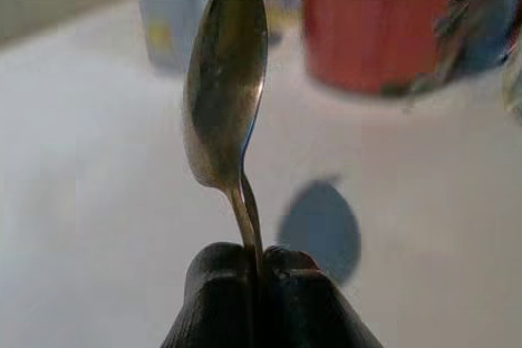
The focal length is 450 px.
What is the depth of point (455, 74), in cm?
30.6
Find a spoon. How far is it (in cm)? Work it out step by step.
Pixel: (226, 66)
Endpoints: (184, 117), (254, 119)
Size in the image = √((254 − 184)² + (119 − 117)²) = 70 px
True size ≈ 1.9 cm
Distance from the camera = focal length × true size ÷ size in the image = 450 × 1.9 ÷ 70 = 12.2 cm
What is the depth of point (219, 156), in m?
0.113
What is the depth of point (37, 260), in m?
0.209
